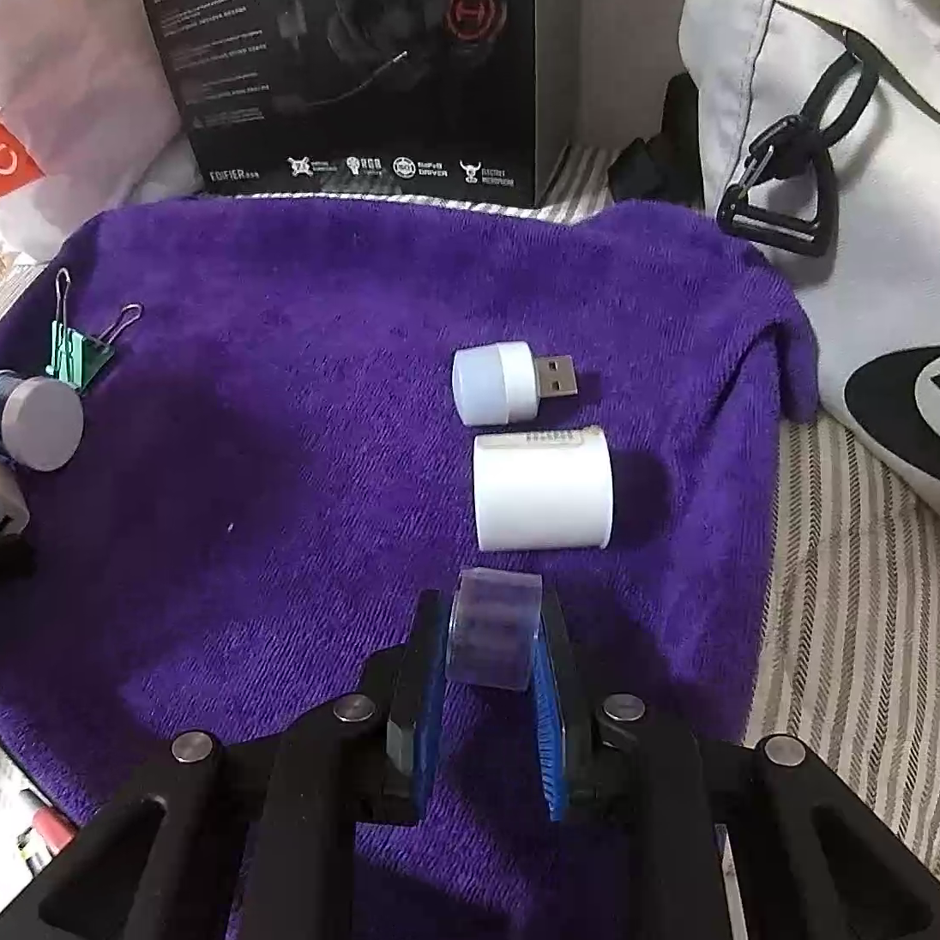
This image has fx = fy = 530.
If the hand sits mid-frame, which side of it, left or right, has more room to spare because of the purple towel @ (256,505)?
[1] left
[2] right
2
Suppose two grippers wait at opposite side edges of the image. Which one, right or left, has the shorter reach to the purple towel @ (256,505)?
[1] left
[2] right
1
